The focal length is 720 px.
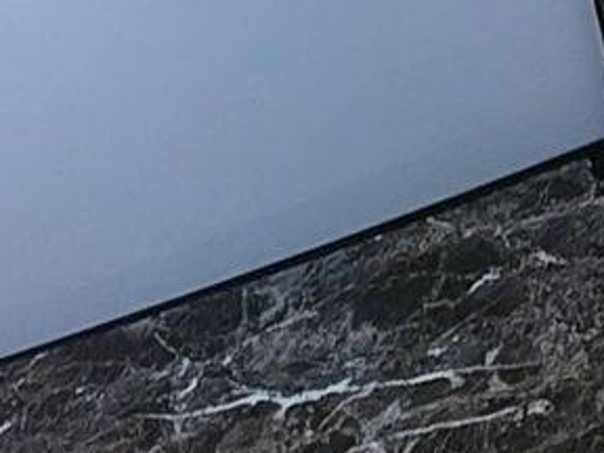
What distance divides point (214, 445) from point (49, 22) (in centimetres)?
34.8

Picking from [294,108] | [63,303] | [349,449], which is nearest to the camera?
[349,449]

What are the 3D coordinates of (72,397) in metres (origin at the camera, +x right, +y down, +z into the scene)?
(-0.215, 0.160, 0.640)

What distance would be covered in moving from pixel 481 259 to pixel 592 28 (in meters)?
0.210

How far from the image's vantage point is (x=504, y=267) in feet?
1.728

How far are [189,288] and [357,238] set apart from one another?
176 millimetres

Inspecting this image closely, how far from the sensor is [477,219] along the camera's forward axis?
0.579 meters

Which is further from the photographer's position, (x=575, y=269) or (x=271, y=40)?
(x=271, y=40)

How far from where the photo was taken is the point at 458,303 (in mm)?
523

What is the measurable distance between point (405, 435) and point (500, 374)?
0.246 feet

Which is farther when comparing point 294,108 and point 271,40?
point 294,108

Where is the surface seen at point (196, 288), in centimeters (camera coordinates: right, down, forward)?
(-10.3, 6.0, 69.2)

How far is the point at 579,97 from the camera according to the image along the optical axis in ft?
1.876

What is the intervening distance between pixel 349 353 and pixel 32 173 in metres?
0.319

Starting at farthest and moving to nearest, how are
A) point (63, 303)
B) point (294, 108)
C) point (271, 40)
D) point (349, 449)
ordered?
point (63, 303), point (294, 108), point (271, 40), point (349, 449)

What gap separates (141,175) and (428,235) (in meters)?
0.251

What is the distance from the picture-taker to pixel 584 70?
0.556 m

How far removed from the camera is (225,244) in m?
0.663

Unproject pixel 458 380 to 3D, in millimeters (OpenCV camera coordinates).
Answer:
(104, 106, 474)

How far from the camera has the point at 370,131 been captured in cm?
59.3

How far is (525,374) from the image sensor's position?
45.3 cm

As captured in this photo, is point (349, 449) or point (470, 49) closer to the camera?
point (349, 449)

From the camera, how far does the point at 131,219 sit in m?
0.646
